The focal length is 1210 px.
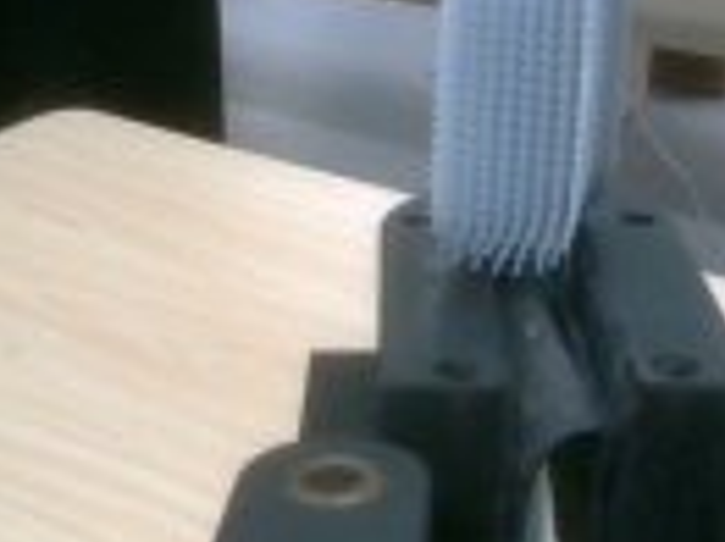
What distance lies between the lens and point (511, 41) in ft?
0.29

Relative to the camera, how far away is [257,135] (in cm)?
221.9

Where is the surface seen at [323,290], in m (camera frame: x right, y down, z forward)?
(-0.016, 0.008, 0.522)

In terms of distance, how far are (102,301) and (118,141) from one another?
0.17m

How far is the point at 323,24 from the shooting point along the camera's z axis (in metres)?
2.74

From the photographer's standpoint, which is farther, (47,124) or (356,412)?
(47,124)

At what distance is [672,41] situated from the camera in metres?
1.62

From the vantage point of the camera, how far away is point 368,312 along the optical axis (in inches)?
19.93

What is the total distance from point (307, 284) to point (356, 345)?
0.05 m

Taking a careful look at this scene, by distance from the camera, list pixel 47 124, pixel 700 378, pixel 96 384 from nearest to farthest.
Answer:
pixel 700 378 → pixel 96 384 → pixel 47 124

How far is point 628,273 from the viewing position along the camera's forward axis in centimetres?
9.1

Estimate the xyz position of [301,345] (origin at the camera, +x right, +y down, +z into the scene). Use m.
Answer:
(-0.024, 0.029, 0.485)

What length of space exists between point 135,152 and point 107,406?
234 mm

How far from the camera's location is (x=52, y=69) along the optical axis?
1531 mm

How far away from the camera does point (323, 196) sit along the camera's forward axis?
0.60 meters

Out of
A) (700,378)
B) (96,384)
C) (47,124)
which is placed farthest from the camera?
(47,124)

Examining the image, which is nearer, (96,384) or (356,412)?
(356,412)

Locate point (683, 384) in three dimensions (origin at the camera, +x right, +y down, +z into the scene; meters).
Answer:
(0.020, 0.007, 0.075)

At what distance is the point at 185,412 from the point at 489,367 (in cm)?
37.8

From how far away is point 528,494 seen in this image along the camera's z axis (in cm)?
8.3

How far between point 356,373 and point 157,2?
1.40 meters

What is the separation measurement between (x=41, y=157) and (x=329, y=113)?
5.454ft

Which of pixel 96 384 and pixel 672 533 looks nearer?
pixel 672 533
